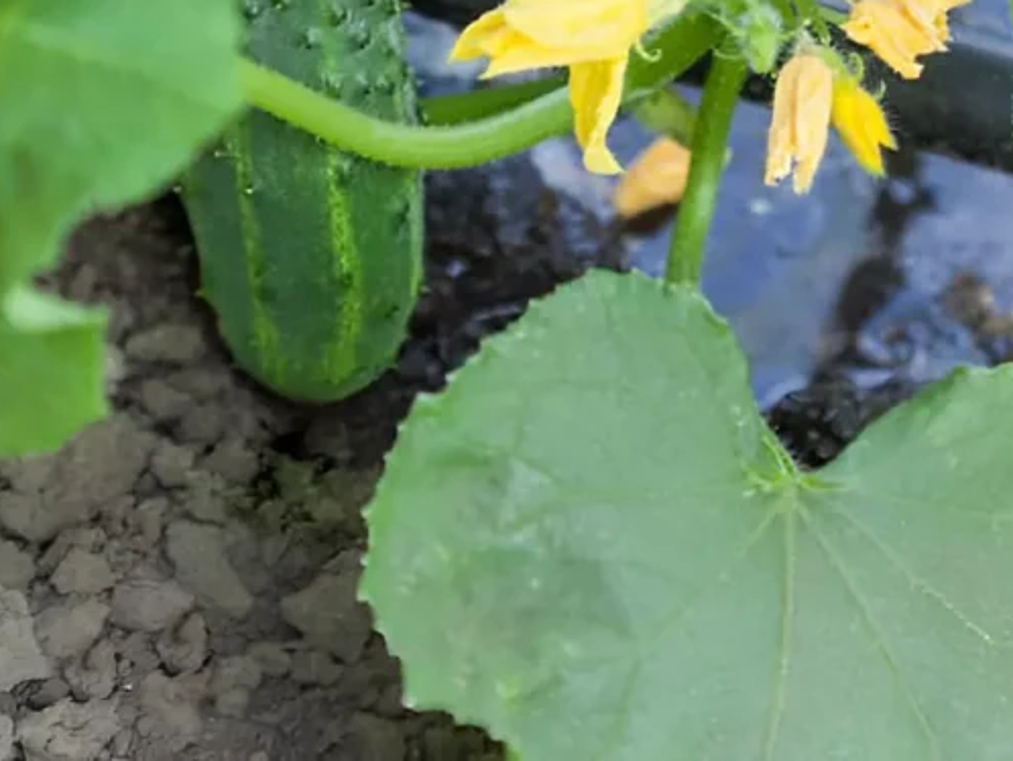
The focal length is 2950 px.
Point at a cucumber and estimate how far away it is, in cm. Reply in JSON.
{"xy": [328, 35], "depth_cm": 44.4}
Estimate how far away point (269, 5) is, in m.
0.44
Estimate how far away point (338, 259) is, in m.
0.47
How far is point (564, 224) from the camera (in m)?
0.55
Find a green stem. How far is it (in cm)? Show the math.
Pixel: (470, 129)
Opposite edges: (255, 108), (706, 51)
Span in pixels = sqrt((706 - 255)^2 + (108 - 51)^2) = 455 px
Physical span ≈ 6.4 cm
Depth = focal length * physical span / span in pixels = 2950 * 6.4 / 455 = 41.5 cm
